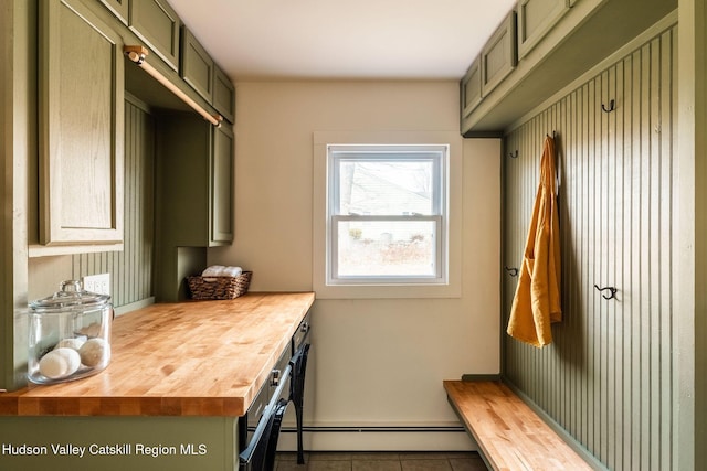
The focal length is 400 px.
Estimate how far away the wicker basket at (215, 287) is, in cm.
224.4
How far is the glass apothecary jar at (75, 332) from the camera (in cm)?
108.2
